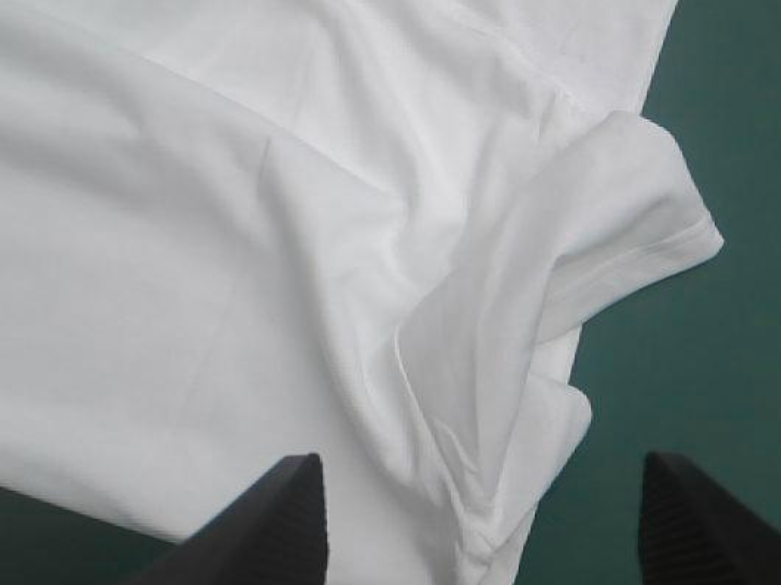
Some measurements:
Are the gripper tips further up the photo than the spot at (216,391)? No.
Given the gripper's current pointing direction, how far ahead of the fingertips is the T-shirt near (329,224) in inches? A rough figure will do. 8 inches.
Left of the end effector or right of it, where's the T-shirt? Left.
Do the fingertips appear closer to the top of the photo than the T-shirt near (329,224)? No.
